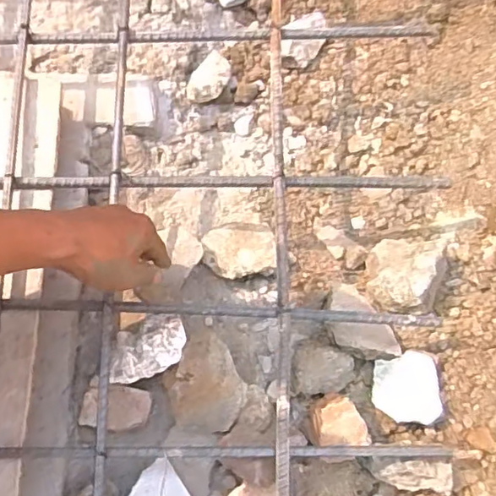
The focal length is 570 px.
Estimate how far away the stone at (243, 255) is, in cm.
68.4
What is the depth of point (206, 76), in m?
0.73
